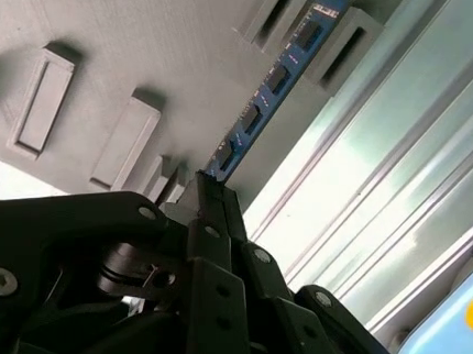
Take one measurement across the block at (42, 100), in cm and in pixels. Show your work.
Actual size ~ 1.7 cm
Opposite edges: (26, 94), (59, 107)
Size in the image = sqrt((59 - 26)**2 + (107 - 94)**2) = 35 px
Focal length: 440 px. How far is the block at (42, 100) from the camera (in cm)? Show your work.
Depth = focal length * actual size / size in the image = 440 * 1.7 / 35 = 21.4 cm
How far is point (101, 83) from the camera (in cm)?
22.1
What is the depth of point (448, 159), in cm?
24.6
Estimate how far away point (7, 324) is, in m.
0.07
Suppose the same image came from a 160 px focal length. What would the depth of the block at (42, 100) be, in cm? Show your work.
Depth = focal length * actual size / size in the image = 160 * 1.7 / 35 = 7.8 cm
